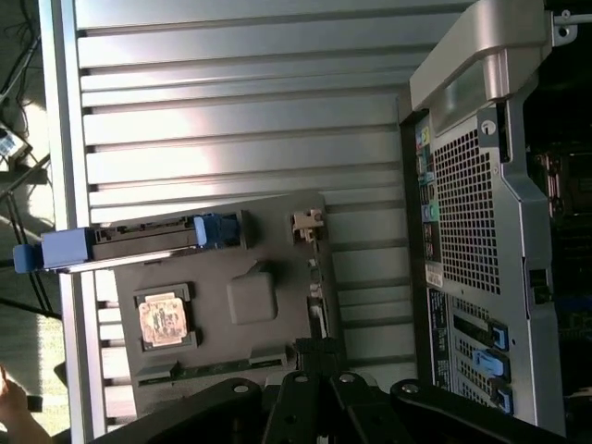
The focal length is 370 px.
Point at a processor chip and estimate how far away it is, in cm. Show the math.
Location: (163, 321)
Edges: (159, 294), (166, 345)
Size in the image = sqrt((166 - 159)**2 + (345 - 294)**2) = 51 px
Actual size ~ 4.9 cm
Distance = focal length * actual size / size in the image = 370 * 4.9 / 51 = 35.5 cm
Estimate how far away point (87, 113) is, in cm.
37.3
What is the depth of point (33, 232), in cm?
119.7
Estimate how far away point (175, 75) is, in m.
0.371
